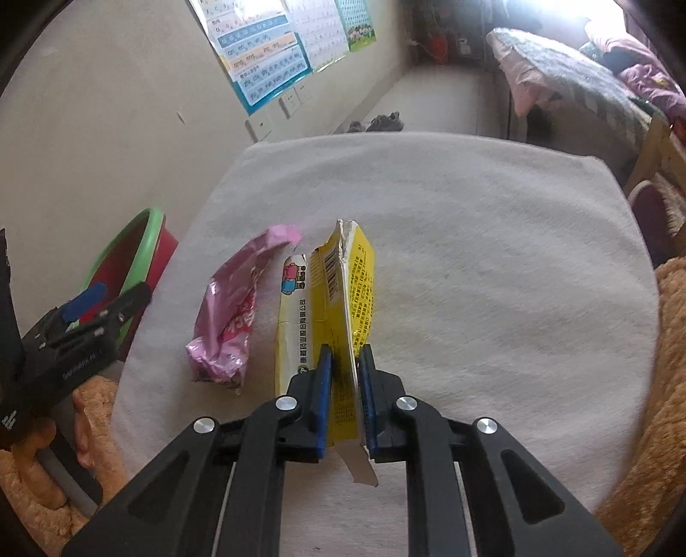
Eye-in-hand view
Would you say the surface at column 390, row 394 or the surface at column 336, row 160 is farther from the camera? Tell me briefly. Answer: The farther one is the surface at column 336, row 160.
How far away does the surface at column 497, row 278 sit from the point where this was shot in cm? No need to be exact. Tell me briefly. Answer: I'd say 17 centimeters.
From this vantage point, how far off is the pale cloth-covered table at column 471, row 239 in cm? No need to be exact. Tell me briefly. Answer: 19 centimeters from the camera.
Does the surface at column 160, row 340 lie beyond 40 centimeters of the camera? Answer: no
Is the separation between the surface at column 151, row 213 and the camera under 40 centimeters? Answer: yes
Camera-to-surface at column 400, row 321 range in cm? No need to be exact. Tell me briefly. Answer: The surface at column 400, row 321 sits about 17 centimeters away.
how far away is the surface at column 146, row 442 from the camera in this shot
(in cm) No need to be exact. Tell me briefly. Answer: Roughly 17 centimeters.
